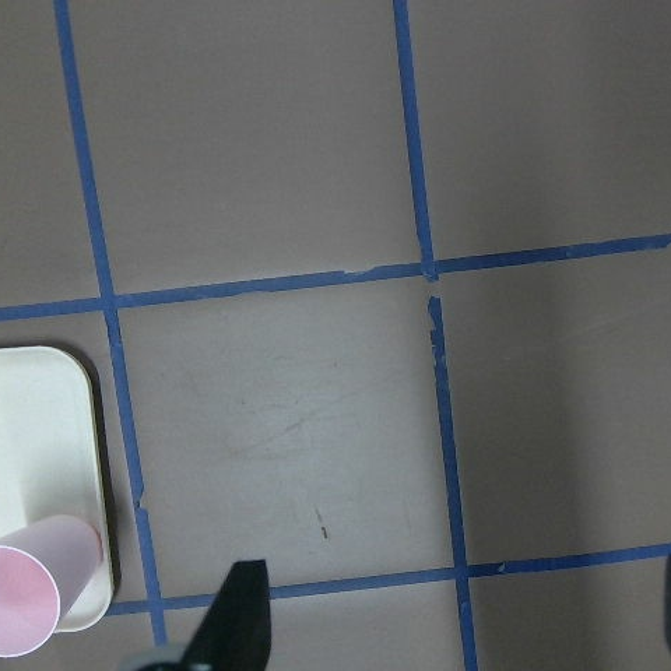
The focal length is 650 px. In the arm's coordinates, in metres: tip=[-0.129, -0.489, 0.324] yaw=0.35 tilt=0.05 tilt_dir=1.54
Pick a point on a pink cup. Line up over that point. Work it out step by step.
Pink cup: at (11, 600)
Going straight down, the gripper lands at: (425, 384)
Gap right in the image ~ -0.301 m
Gap up in the image ~ -0.145 m
Image right, in the arm's axes = (cos(yaw), sin(yaw)) = (cos(0.35), sin(0.35)) = (0.939, 0.343)
Image up, in the arm's axes = (-sin(yaw), cos(yaw)) = (-0.343, 0.939)
Move = gap right * image right + gap up * image up = -0.301 * (0.939, 0.343) + (-0.145) * (-0.343, 0.939) = (-0.233, -0.239) m
Goal = tip + move = (-0.129, -0.489) + (-0.233, -0.239) = (-0.362, -0.728) m
Length of the move = sqrt((-0.233)**2 + (-0.239)**2) = 0.334 m
Lined up before the move (within 0.02 m)? 0.334 >= 0.02, so no
